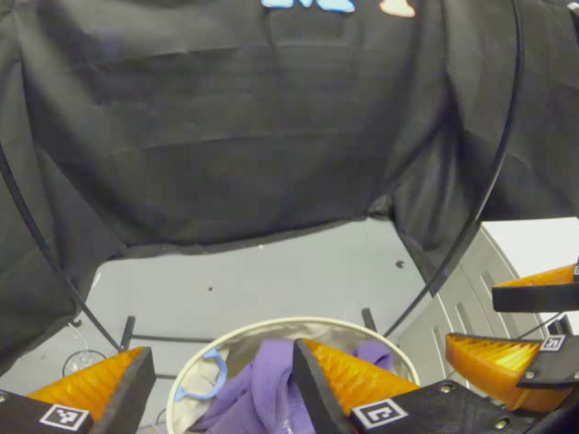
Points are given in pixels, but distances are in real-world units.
Calculate the distance from the spot at pixel (53, 167) to the spot at pixel (317, 164). Tell me briefly.

Close to 95.6 cm.

Camera distance of the spot at pixel (53, 167)? Tell me briefly.

78.2 cm or so.

Please tell me the depth of the spot at pixel (271, 244) as seen from the camera. Tell me briefly.

The camera is 120.7 cm from the spot at pixel (271, 244).

Compute the depth of the spot at pixel (317, 164) in camera coordinates. Tell me briefly.

Close to 104.1 cm.

the depth at the spot at pixel (346, 64)? Tell me briefly.

It's roughly 84.3 cm from the lens.

What's the distance between the spot at pixel (346, 64) and the spot at pixel (313, 81)? Tell me briefly.

Roughly 14.0 cm in a straight line.

Are the camera and the spot at pixel (15, 328) less than 30 cm apart? Return a boolean.

False

The spot at pixel (179, 44) vs the spot at pixel (313, 81): is the first one nearer the camera? Return a boolean.

True

